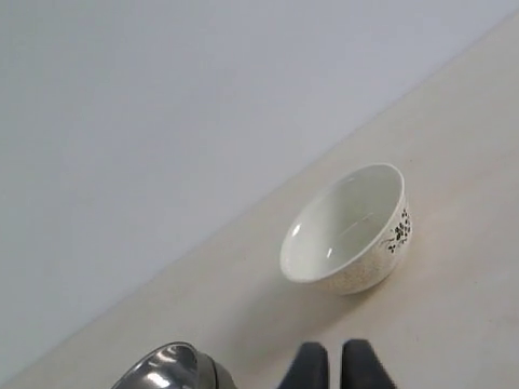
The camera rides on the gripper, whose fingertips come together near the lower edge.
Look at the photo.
Measured along the approach axis, the fingertips are short of the white bowl at 347,231 by 35.9 centimeters.
The left/right displacement of the white bowl at 347,231 relative to the tool tip is 1.6 centimeters right.
